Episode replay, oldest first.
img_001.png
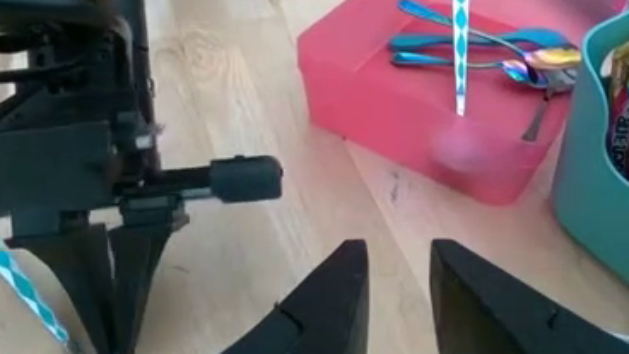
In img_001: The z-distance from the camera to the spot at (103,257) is 28cm.
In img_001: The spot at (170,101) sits 44cm from the camera.
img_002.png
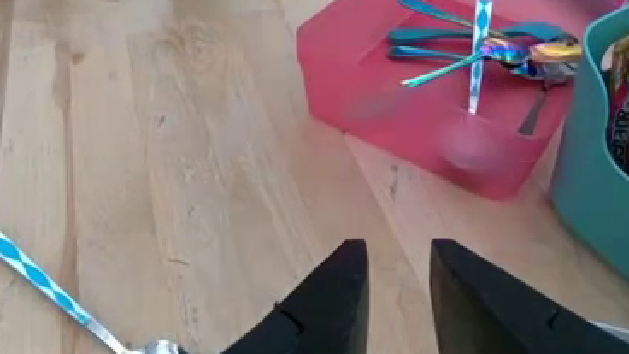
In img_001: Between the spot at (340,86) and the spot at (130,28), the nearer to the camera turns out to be the spot at (130,28).
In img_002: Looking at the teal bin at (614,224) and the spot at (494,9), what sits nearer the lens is the teal bin at (614,224).
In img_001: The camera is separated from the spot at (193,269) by 33cm.
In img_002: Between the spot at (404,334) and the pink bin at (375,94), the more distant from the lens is the pink bin at (375,94).
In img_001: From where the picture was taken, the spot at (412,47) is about 50cm away.
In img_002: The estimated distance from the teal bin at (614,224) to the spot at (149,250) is 28cm.
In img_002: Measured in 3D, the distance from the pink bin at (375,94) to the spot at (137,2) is 28cm.
